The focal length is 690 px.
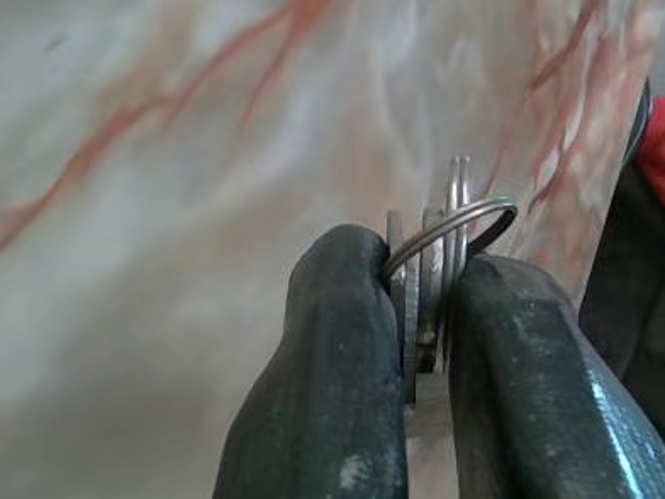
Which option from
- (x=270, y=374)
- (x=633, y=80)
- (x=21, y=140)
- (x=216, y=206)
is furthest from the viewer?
(x=633, y=80)

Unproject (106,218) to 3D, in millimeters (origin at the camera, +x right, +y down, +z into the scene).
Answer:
(-44, -6, 136)

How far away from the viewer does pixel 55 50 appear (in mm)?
116

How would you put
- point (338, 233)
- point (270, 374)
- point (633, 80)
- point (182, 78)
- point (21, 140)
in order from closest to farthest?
point (270, 374)
point (338, 233)
point (21, 140)
point (182, 78)
point (633, 80)

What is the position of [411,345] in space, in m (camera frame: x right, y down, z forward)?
(0.010, 0.013, 0.091)

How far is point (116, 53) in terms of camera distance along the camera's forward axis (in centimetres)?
12.6

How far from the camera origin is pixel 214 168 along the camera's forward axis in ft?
0.52

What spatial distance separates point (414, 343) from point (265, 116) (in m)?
0.09

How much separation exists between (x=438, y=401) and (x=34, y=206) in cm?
7.8

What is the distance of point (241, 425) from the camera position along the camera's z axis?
0.07 metres

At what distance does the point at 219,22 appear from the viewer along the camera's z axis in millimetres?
143

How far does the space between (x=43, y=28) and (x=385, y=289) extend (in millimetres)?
73

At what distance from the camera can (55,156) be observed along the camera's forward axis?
4.85 inches

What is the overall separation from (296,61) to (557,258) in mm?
338

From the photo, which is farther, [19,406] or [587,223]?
[587,223]

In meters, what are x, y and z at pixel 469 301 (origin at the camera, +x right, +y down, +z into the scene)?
(0.016, 0.006, 0.079)

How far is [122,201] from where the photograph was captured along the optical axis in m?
0.14

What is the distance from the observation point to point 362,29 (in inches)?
7.32

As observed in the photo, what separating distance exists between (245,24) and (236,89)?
1.4cm

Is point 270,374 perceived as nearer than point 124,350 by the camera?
Yes

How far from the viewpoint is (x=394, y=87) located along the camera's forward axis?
21.2 centimetres

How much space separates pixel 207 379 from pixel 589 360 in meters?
0.13

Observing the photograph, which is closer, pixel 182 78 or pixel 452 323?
pixel 452 323
